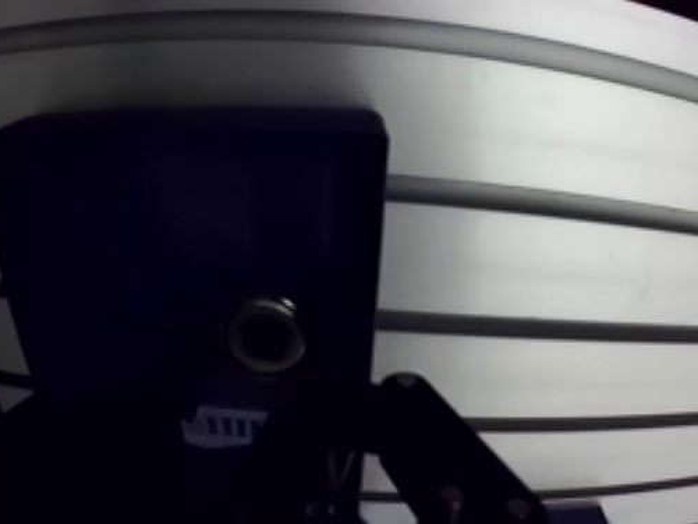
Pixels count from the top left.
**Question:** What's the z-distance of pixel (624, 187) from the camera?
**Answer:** 169 millimeters.

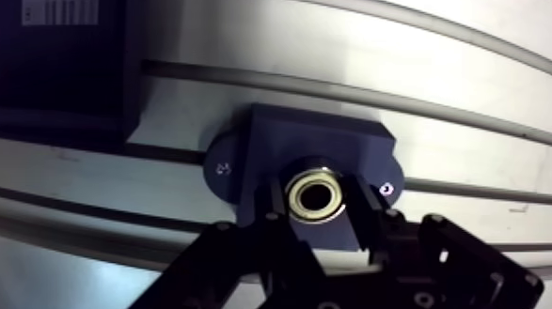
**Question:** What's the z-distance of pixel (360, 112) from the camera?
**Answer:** 198 millimeters.

